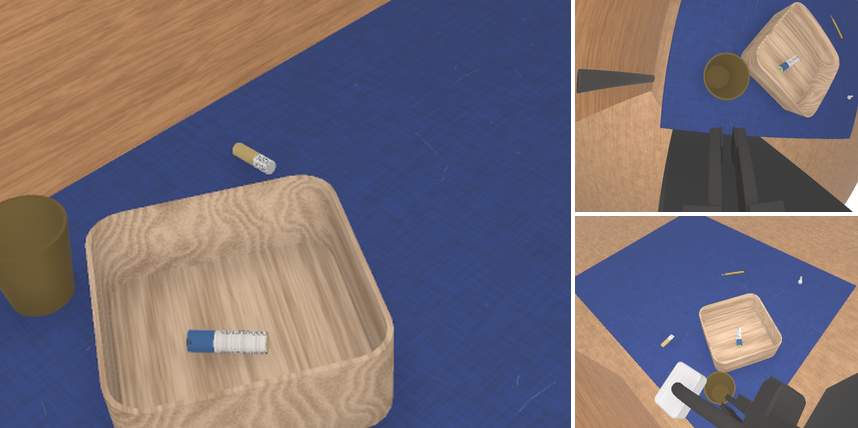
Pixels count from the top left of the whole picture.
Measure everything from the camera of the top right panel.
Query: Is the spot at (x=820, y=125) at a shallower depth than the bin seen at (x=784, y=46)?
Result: No.
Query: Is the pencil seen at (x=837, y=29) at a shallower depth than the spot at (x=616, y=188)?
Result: Yes.
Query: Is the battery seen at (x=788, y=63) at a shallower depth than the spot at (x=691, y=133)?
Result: Yes.
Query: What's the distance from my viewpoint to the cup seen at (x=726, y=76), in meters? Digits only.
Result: 0.326
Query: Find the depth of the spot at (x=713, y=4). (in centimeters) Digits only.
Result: 29.3
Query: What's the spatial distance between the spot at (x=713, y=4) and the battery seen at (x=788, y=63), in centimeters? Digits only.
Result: 22.8
